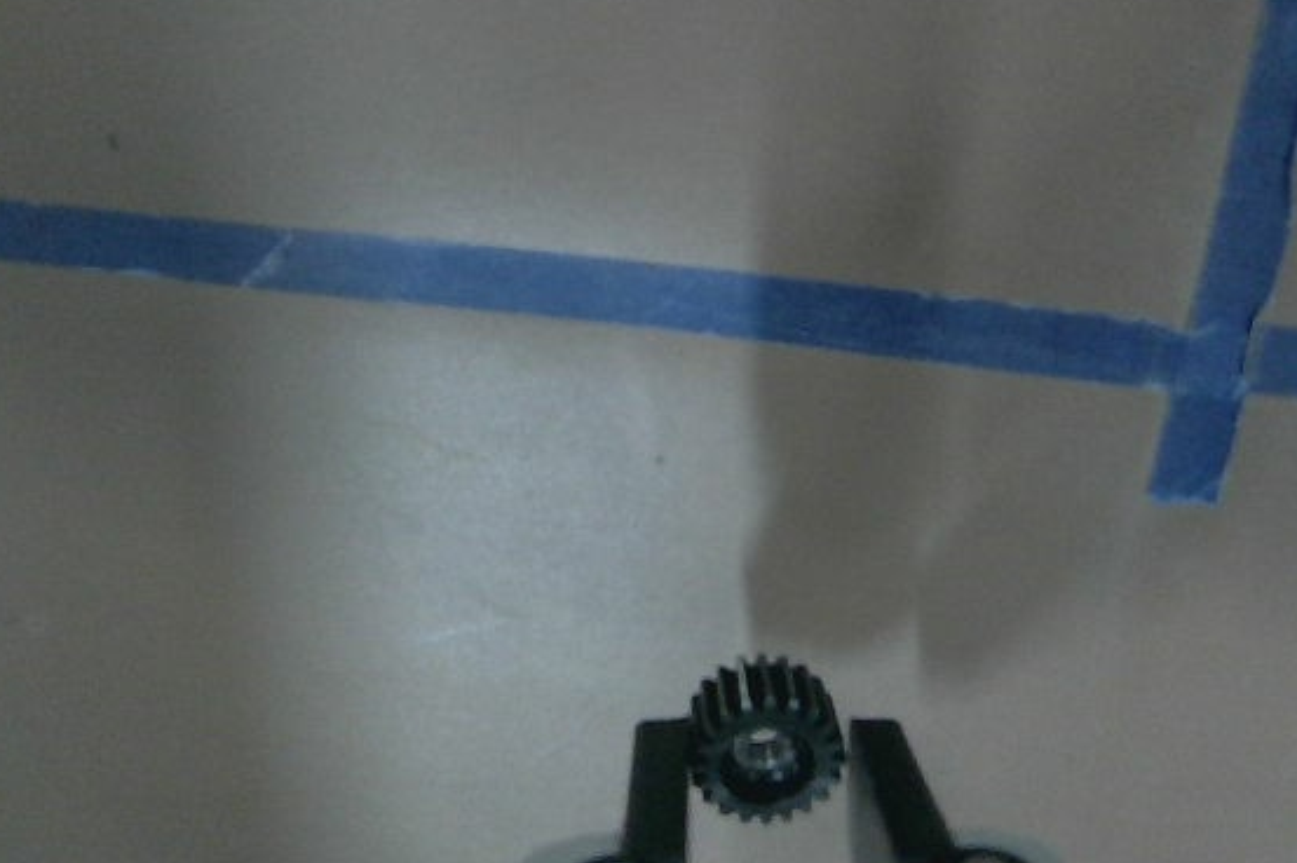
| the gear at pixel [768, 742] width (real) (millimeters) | 21 |
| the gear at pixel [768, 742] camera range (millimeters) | 156 |
